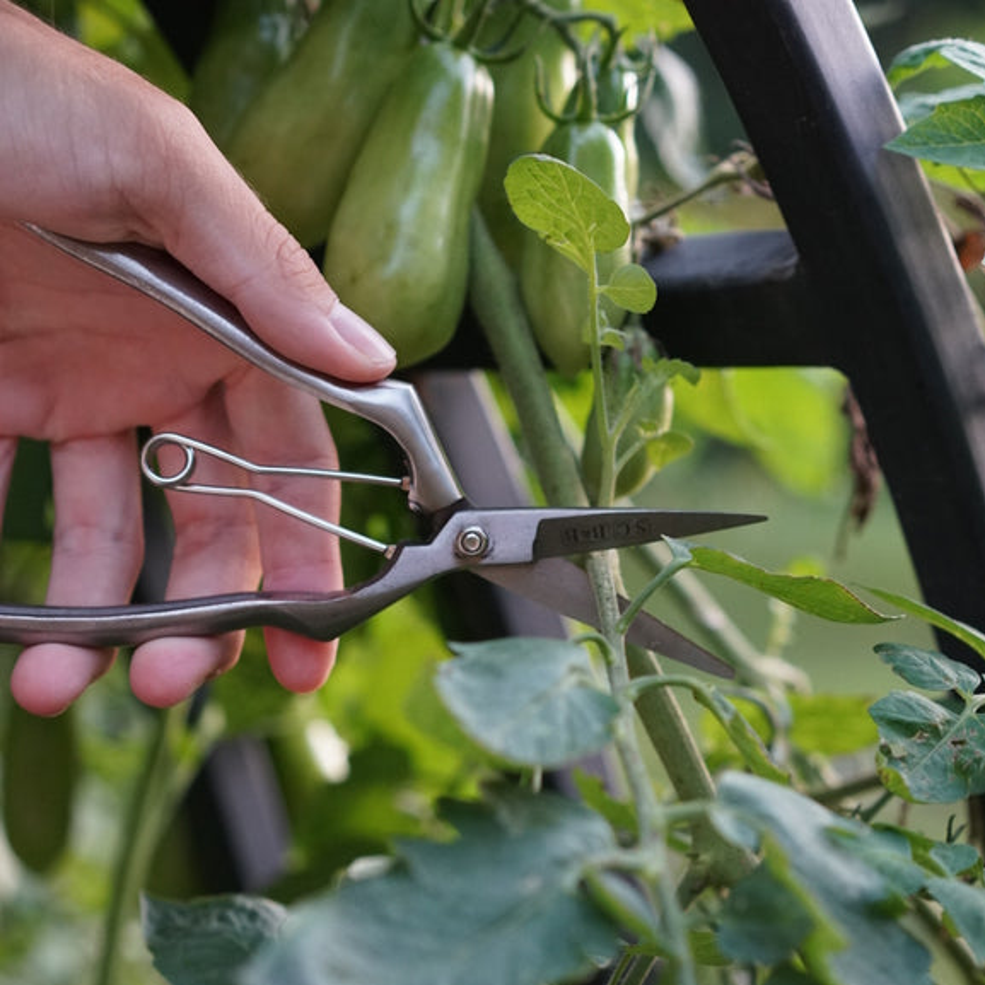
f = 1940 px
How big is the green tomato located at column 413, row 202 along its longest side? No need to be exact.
7 centimetres.

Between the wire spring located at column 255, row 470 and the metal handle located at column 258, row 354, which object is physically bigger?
The metal handle.

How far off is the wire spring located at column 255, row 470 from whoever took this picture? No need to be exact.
41 centimetres.

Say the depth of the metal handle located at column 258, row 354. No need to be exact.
39 centimetres.

